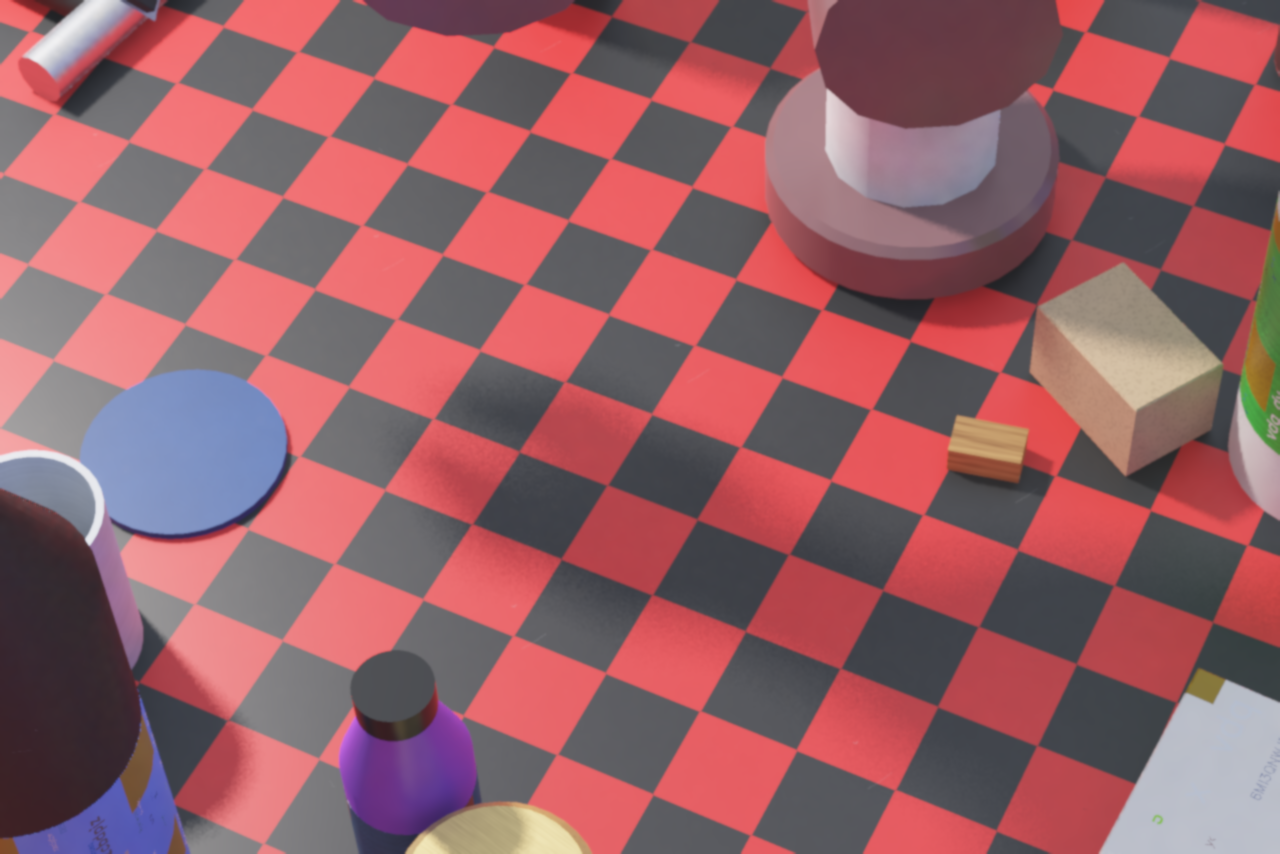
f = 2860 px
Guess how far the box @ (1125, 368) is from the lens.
1.22 metres
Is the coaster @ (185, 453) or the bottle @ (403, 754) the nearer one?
The bottle
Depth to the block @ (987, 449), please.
1.24 metres
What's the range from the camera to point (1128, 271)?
1.25 metres
